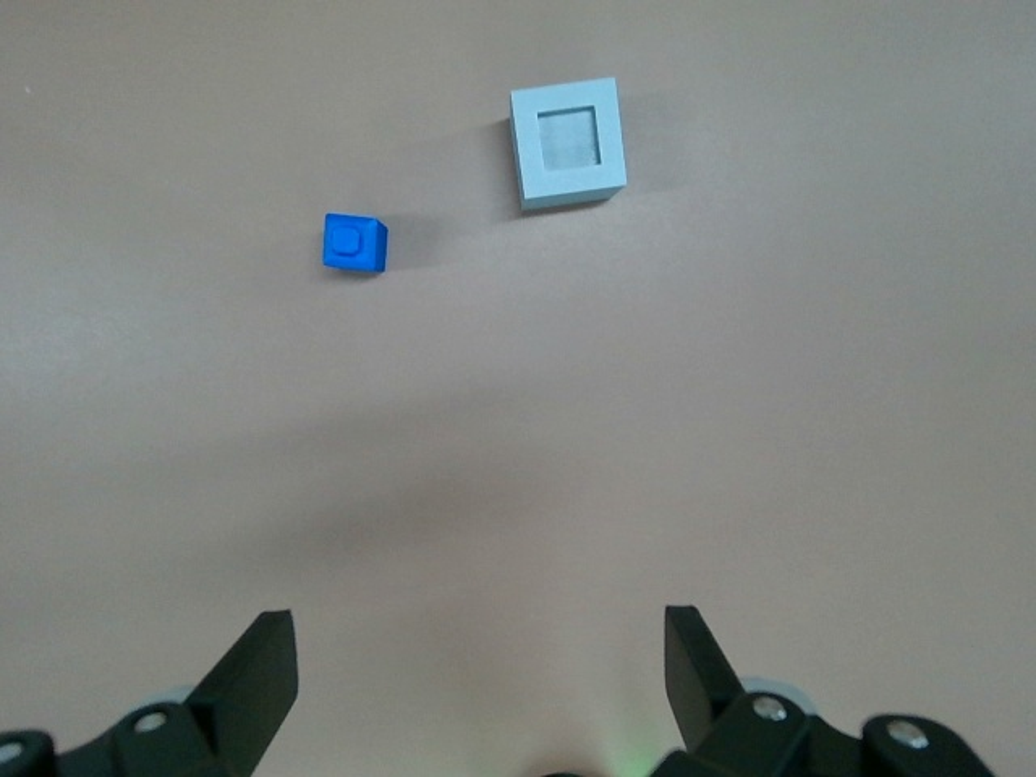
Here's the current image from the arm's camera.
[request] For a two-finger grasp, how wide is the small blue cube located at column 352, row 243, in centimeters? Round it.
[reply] 5 cm
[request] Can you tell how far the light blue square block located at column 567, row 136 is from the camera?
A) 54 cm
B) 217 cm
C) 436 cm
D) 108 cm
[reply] A)
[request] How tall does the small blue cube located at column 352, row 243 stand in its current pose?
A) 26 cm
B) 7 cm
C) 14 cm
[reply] B)
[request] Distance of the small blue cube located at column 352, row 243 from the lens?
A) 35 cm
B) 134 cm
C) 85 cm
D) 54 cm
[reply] D)
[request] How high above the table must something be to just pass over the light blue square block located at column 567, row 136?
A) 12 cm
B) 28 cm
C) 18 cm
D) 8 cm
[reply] D)
